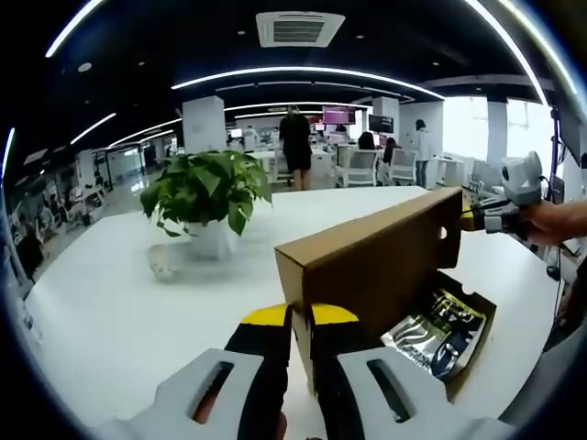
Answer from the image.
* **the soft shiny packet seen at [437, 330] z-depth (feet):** 0.7
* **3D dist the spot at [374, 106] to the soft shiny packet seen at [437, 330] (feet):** 23.4
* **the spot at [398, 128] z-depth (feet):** 19.1
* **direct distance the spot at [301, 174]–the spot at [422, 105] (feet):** 17.8
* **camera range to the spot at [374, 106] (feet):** 18.3
